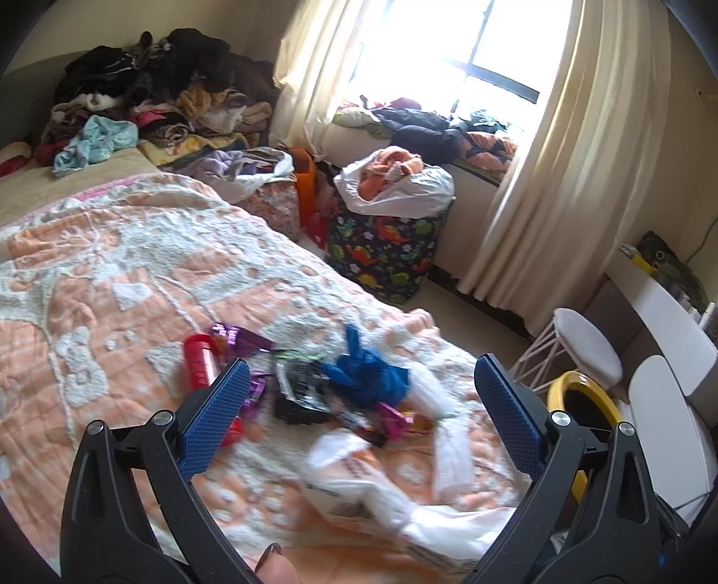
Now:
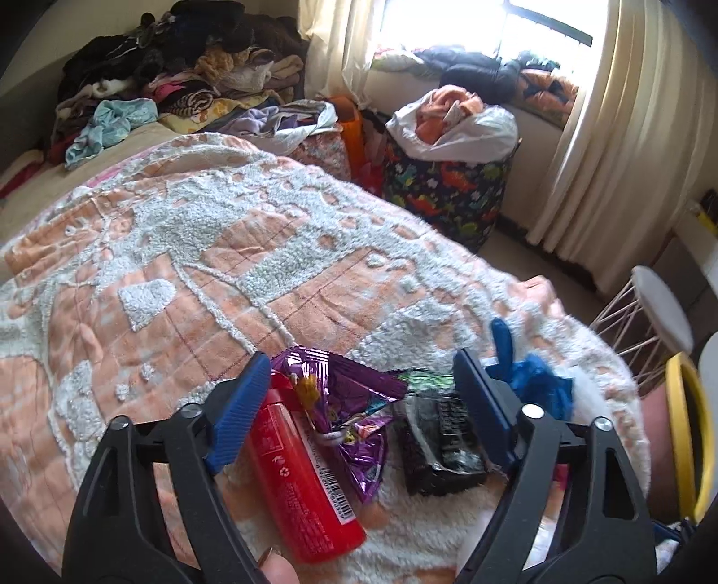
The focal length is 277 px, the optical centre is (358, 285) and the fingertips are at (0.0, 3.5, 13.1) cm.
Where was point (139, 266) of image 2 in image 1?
[125, 272]
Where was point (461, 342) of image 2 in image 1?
[330, 341]
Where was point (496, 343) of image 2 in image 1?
[346, 339]
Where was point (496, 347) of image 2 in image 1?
[348, 345]
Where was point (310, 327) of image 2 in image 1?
[232, 319]
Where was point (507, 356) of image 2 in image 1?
[353, 347]
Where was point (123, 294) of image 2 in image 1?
[114, 288]
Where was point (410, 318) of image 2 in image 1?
[295, 322]
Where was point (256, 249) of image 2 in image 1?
[206, 272]
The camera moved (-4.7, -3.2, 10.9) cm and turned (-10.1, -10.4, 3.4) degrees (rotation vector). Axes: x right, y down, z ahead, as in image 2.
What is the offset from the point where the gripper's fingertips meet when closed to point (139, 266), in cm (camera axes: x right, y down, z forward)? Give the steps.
In image 1: (125, 272)
Lens distortion: too large to triangulate
Estimated depth ≈ 19.4 cm
Right of the camera ≈ -20.1 cm
Down from the camera ≈ -1.8 cm
From the fingertips = (right, down, depth) - fingertips = (-20.1, -1.8, 19.4) - (0.0, 3.5, 13.1) = (-20.1, -5.3, 6.3) cm
If I closed now, would that point be between the fingertips? no
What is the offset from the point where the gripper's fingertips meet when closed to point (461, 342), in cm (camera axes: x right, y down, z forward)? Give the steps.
In image 1: (330, 341)
Lens distortion: too large to triangulate
Estimated depth ≈ 18.2 cm
Right of the camera ≈ 7.3 cm
Down from the camera ≈ 4.0 cm
From the fingertips = (right, down, depth) - fingertips = (7.3, 4.0, 18.2) - (0.0, 3.5, 13.1) = (7.3, 0.5, 5.1) cm
If I closed now, would that point be between the fingertips? no
